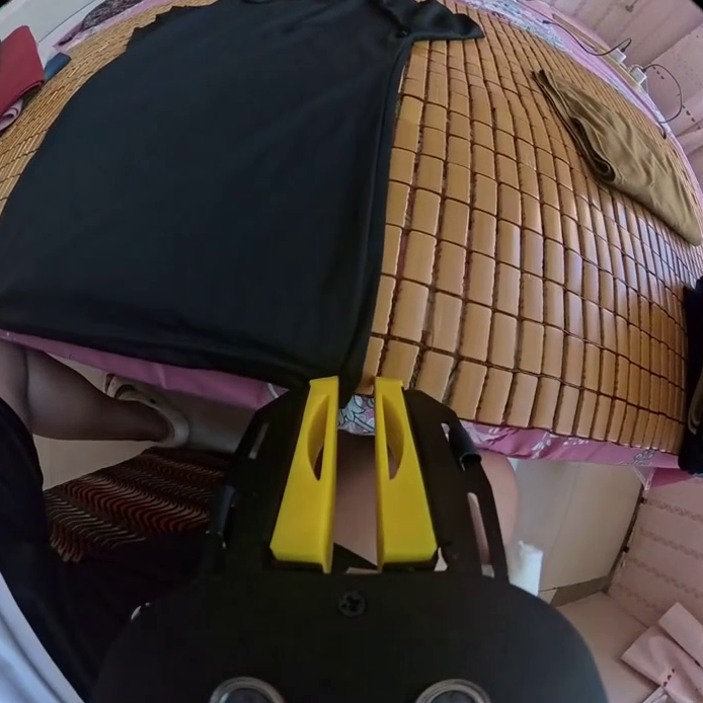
Would you say the pink flowered sheet at x=514, y=440 or the surface at x=539, y=541 is farther from the camera?
Answer:
The surface at x=539, y=541.
Tell me if the surface at x=512, y=449 is beyond 40 cm from the camera.
Answer:
No.
what depth is the surface at x=337, y=230 at
(in centimeters)
Answer:
About 17.9 cm.
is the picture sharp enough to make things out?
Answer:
yeah, it's mostly clear, with some wide-angle warping towards the edges.
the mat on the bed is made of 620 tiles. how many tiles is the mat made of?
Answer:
620 tiles
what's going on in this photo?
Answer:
a gripper with yellow jaws is at the bottom edge of a black shirt laid out on a tiled mat on a bed, with other folded clothes around it.
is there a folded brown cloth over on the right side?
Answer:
yes, there is
